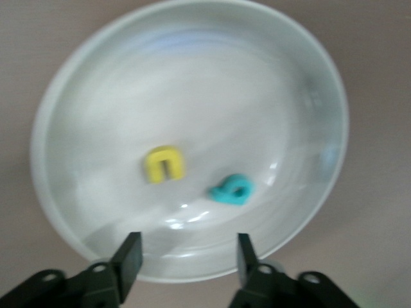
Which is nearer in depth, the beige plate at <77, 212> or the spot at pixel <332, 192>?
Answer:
the beige plate at <77, 212>
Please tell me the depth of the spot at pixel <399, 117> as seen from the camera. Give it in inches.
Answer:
8.4 inches
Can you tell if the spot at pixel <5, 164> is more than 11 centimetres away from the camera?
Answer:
yes
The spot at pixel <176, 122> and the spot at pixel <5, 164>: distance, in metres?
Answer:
0.113 metres
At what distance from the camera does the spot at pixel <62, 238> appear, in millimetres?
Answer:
190 millimetres
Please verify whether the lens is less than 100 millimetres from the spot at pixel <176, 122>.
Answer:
no
